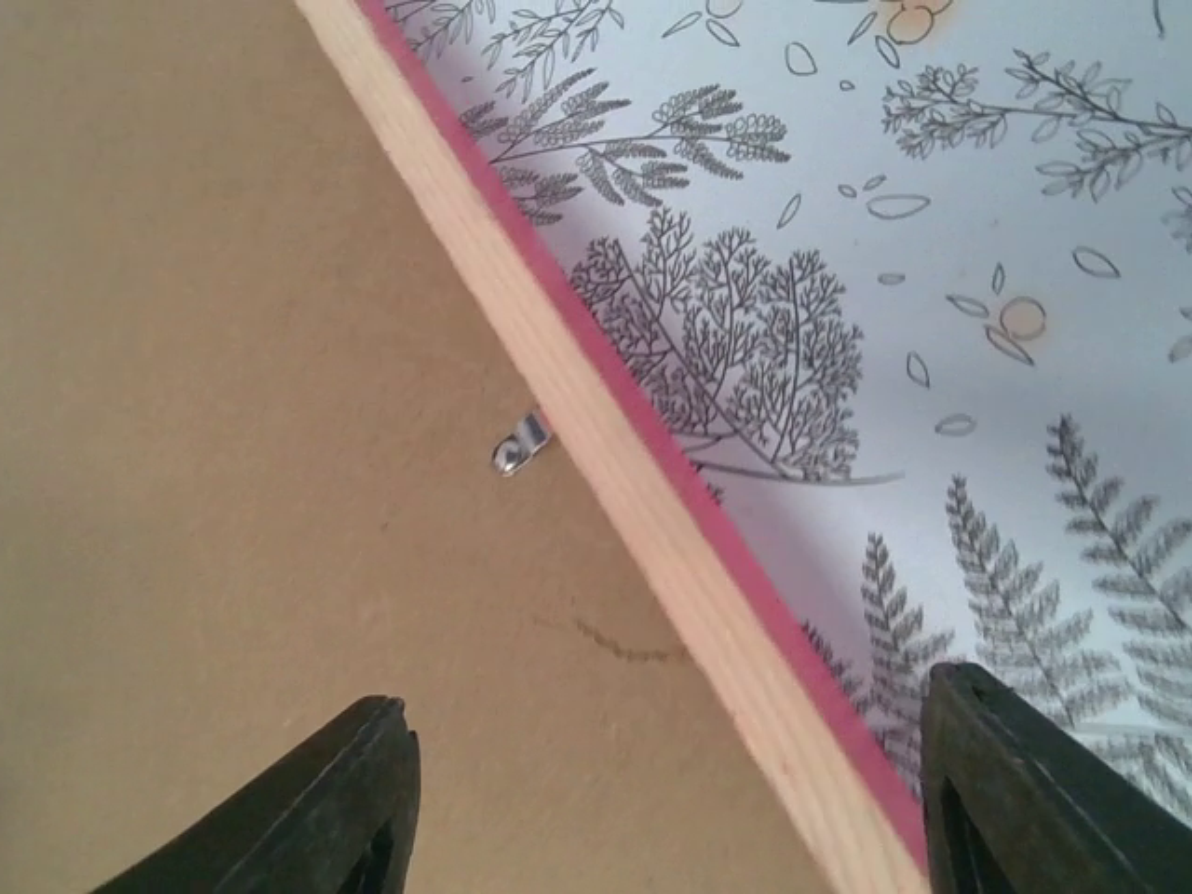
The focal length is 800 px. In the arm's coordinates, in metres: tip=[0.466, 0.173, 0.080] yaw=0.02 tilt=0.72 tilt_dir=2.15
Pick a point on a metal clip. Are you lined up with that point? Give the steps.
Metal clip: pixel (529, 438)
Spot straight below the gripper: (756, 688)
Gap right in the picture ≈ -0.053 m
Gap up in the picture ≈ 0.049 m
Picture right, in the arm's axes = (cos(yaw), sin(yaw)) = (cos(0.02), sin(0.02)) = (1.000, 0.020)
Picture up, in the arm's axes = (-sin(yaw), cos(yaw)) = (-0.020, 1.000)
Move = gap right × picture right + gap up × picture up = -0.053 × (1.000, 0.020) + 0.049 × (-0.020, 1.000) = (-0.054, 0.048) m
Goal = tip + move = (0.466, 0.173) + (-0.054, 0.048) = (0.412, 0.221) m
Length of the move = √((-0.054)² + 0.048²) = 0.072 m
Lined up (within 0.02 m)? 0.072 ≥ 0.02, so no
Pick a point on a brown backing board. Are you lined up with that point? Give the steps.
Brown backing board: pixel (183, 535)
Spot straight below the gripper: (756, 688)
Gap right in the picture ≈ -0.165 m
Gap up in the picture ≈ 0.031 m
Picture right, in the arm's axes = (cos(yaw), sin(yaw)) = (cos(0.02), sin(0.02)) = (1.000, 0.020)
Picture up, in the arm's axes = (-sin(yaw), cos(yaw)) = (-0.020, 1.000)
Move = gap right × picture right + gap up × picture up = -0.165 × (1.000, 0.020) + 0.031 × (-0.020, 1.000) = (-0.166, 0.028) m
Goal = tip + move = (0.466, 0.173) + (-0.166, 0.028) = (0.300, 0.201) m
Length of the move = √((-0.166)² + 0.028²) = 0.168 m
Lined up (within 0.02 m)? 0.168 ≥ 0.02, so no
